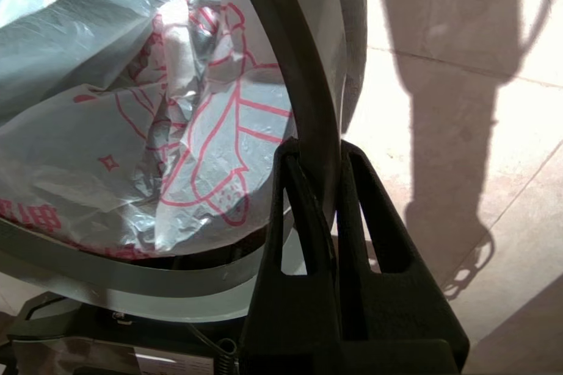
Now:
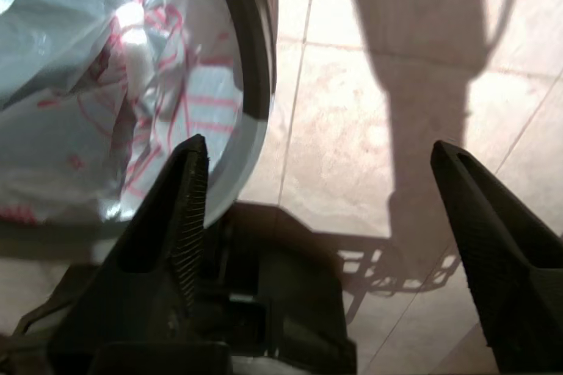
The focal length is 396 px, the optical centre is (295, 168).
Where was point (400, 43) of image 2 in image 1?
[440, 48]
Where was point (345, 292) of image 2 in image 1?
hidden
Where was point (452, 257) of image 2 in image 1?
[466, 271]
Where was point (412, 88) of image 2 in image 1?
[447, 96]
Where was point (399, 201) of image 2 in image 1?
[416, 211]
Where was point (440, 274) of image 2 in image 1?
[452, 286]
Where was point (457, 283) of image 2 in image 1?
[468, 297]
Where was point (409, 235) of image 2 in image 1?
[425, 246]
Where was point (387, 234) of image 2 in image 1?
hidden
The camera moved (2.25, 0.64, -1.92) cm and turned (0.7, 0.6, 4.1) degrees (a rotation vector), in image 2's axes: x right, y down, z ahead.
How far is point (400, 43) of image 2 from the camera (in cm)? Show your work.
Same point in image 1: (440, 48)
Lens distortion: small
Without the rotation = (440, 48) rotated by (-0.7, -0.6, -4.1) degrees = (426, 44)
Parallax in x = 426 - 400 = 26 px
Pixels from centre = 426 - 295 = 131 px
Depth = (focal length × move right - pixels from centre × move ahead) / parallax = (396 × 2.25 - 131 × (-1.92)) / 26 = (891 - (-251.52)) / 26 = 1142.52 / 26 = 43.9 cm
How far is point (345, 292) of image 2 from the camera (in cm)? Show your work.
Same point in image 1: hidden, so can't triangulate
Estimated depth ≈ 80.3 cm
